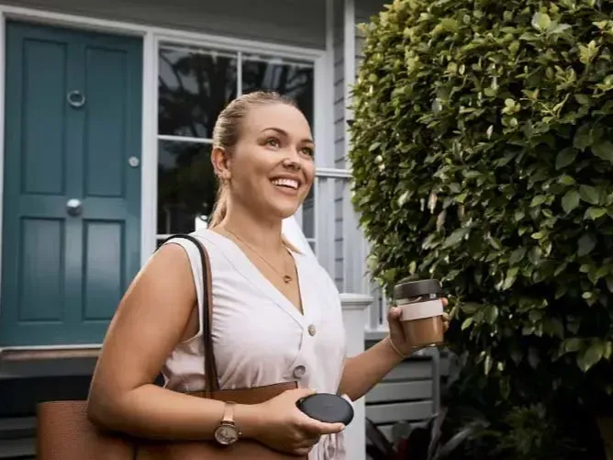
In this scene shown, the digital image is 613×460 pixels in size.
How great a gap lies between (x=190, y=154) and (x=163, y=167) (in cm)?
23

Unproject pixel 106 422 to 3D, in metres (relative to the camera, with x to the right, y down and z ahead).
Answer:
(-0.34, 0.33, 1.15)

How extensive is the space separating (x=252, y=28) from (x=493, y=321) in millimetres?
3252

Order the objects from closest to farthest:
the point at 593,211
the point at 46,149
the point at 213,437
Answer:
the point at 213,437, the point at 593,211, the point at 46,149

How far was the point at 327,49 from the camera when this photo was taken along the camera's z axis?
17.3 ft

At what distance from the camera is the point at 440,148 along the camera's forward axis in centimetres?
295

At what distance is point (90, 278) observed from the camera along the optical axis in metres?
4.33

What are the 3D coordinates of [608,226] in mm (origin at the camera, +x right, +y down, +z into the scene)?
(1017, -12, 2271)

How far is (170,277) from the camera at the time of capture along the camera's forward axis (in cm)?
118

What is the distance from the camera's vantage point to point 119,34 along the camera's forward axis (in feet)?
15.0

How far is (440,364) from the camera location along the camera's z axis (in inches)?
197

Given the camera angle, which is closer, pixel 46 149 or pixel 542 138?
pixel 542 138

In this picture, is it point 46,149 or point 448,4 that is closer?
point 448,4

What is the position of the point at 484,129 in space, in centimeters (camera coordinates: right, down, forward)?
(72, -41, 272)

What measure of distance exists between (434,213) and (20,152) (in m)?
2.66

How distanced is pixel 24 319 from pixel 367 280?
2.16 metres

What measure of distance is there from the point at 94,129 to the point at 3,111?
1.82ft

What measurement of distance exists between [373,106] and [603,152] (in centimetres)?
142

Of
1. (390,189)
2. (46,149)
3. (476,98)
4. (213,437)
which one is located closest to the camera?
(213,437)

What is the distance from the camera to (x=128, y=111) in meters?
4.52

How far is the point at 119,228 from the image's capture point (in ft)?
14.6

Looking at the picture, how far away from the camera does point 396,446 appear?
3.94m

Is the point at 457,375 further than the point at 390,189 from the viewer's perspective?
Yes
